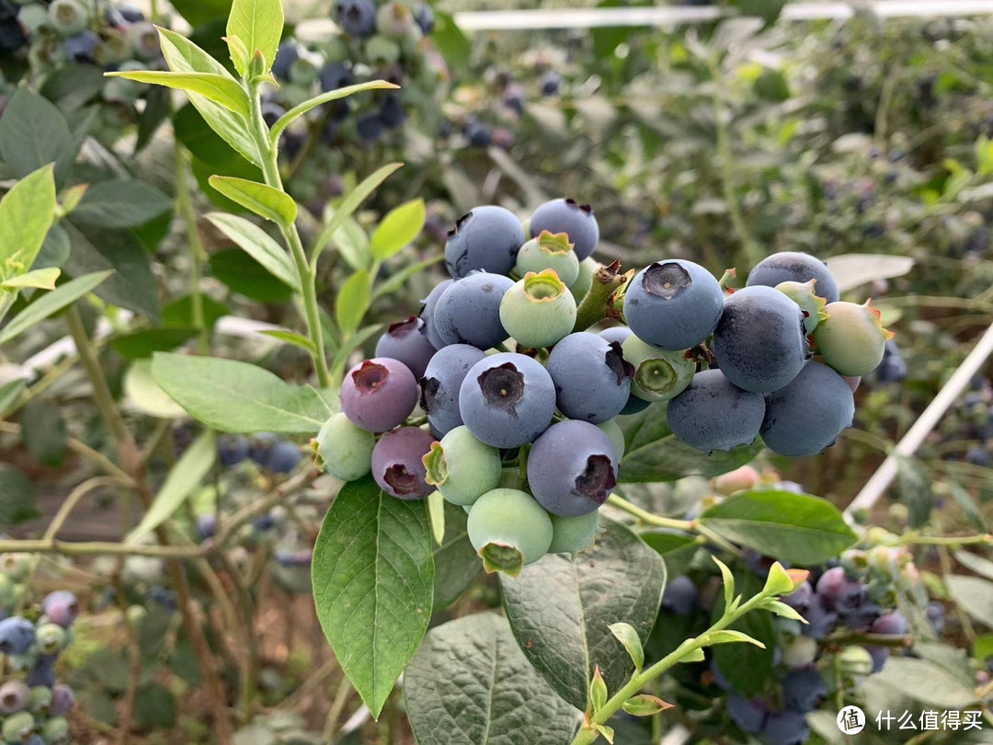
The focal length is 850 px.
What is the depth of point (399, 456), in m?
0.147
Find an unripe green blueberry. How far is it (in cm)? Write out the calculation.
Pixel: (508, 530)
Opposite edges: (483, 495), (531, 561)
Size in pixels = sqrt((531 - 483)^2 + (561 - 495)^2) = 82 px
Actual size: about 1.3 cm
Depth = focal length * actual size / size in pixels = 850 * 1.3 / 82 = 13.5 cm
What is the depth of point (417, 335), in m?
0.163
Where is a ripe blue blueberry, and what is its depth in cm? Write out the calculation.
Pixel: (760, 339)
Opposite edges: (759, 285), (762, 393)
Size in pixels = sqrt((762 - 759)^2 + (393 - 285)^2) = 108 px
Actual size: about 1.7 cm
Depth = focal length * actual size / size in pixels = 850 * 1.7 / 108 = 13.4 cm
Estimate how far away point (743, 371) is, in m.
0.135
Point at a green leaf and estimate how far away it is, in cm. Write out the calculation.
Pixel: (373, 586)
Opposite edges: (371, 479), (375, 716)
Size in pixels = sqrt((375 - 371)^2 + (716 - 479)^2) = 237 px
Actual size: about 4.2 cm
Depth = focal length * actual size / size in pixels = 850 * 4.2 / 237 = 15.1 cm
